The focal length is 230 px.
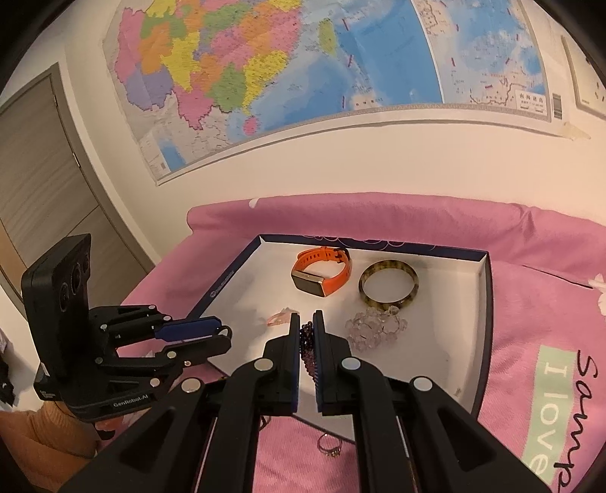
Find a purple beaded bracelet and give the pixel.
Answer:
(308, 349)

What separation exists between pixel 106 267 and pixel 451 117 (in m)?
1.595

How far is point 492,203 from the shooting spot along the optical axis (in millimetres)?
202

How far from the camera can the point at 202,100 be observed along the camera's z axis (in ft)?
1.035

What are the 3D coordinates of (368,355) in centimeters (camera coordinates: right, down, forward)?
(5.5, 7.9, 18.1)

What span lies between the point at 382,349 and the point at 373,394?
0.432 feet

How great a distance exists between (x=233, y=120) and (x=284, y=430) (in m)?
0.421

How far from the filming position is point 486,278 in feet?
0.540

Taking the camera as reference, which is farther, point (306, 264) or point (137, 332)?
point (306, 264)

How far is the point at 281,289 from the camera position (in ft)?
0.908

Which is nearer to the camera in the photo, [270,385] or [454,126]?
[270,385]

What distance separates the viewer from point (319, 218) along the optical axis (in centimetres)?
34.7

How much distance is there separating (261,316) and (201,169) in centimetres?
38.5

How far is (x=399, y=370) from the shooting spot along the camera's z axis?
161 mm

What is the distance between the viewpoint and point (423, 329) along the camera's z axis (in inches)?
7.01

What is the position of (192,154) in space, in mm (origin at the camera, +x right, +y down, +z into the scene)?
(-248, -241, 436)

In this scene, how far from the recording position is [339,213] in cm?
32.4
